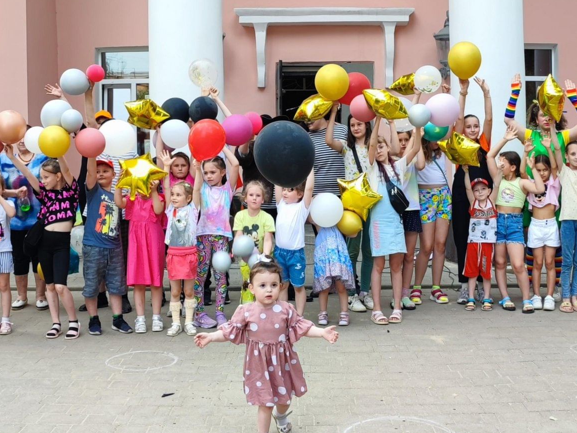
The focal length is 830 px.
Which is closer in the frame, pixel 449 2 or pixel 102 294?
pixel 102 294

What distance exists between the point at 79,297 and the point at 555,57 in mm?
8436

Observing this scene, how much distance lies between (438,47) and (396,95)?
6075 millimetres

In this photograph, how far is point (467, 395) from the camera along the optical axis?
5257 mm

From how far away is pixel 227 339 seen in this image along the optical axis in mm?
4523

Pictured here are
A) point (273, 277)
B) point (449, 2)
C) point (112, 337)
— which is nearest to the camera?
point (273, 277)

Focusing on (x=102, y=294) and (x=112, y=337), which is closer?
(x=112, y=337)

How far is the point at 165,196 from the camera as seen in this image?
23.8 ft

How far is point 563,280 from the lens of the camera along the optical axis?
7.81 m

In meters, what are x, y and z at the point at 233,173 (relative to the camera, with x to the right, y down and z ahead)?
(-0.49, -0.38, 7.37)

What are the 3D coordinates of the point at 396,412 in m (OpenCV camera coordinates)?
(0.65, 1.17, 4.96)

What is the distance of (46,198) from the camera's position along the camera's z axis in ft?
23.2

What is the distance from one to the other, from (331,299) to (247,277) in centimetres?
185

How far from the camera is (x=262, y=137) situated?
5.26 metres

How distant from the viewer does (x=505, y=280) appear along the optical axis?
795 cm

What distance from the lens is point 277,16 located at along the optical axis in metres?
12.4

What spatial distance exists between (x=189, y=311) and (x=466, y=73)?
3.17 m

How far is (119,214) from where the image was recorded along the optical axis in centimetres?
722

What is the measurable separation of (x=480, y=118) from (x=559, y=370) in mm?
4379

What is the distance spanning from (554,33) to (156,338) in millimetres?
8859

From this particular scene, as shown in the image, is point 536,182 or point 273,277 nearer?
point 273,277

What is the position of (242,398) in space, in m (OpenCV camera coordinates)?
(-0.29, 1.16, 5.29)

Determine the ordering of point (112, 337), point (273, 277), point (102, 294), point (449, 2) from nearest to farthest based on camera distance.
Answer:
point (273, 277) < point (112, 337) < point (102, 294) < point (449, 2)
